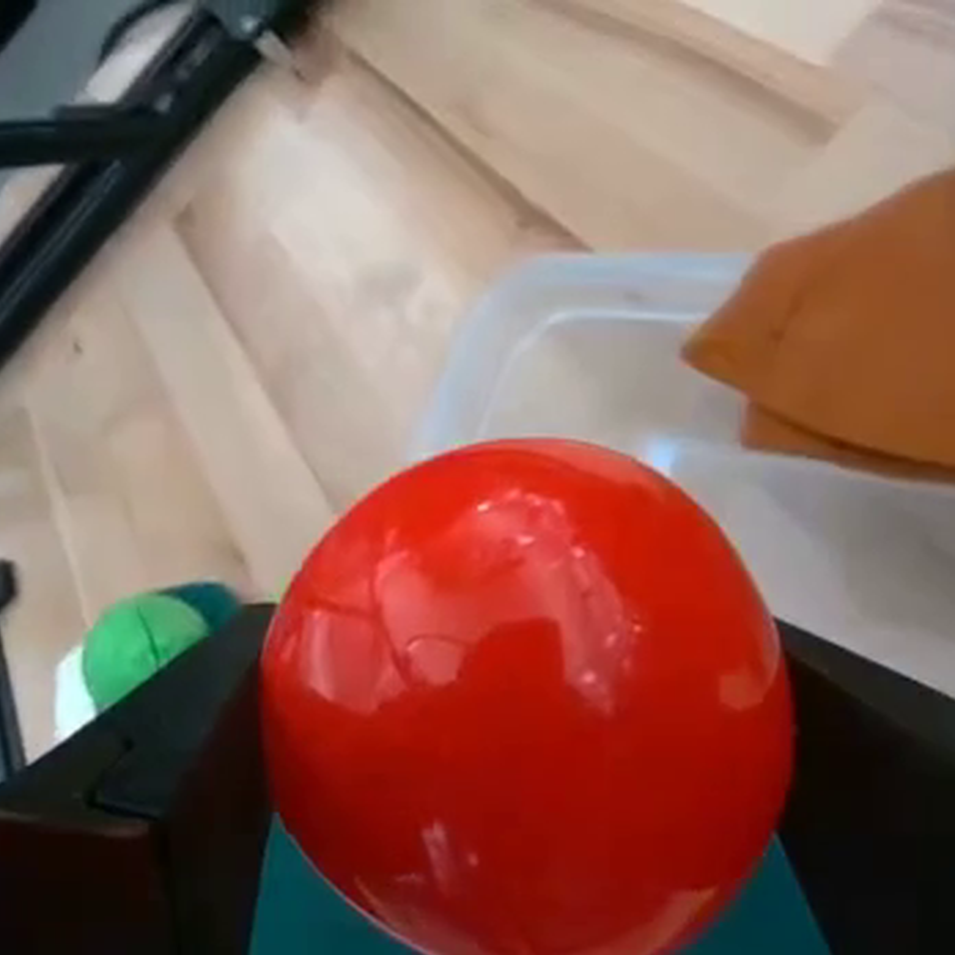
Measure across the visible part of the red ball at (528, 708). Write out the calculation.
Physical size ≈ 5.1 cm
Edge pixels: (341, 521), (723, 903)
Apparent size = √((723 - 341)² + (903 - 521)²) = 540 px
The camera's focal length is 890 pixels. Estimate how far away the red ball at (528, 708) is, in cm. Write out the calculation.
Distance from the camera = focal length × physical size / apparent size = 890 × 5.1 / 540 = 8.4 cm
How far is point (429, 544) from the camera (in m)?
0.08
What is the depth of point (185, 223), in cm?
50.8
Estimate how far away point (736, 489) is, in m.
0.27
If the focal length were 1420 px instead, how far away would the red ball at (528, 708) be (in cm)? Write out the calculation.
Distance from the camera = focal length × physical size / apparent size = 1420 × 5.1 / 540 = 13.4 cm
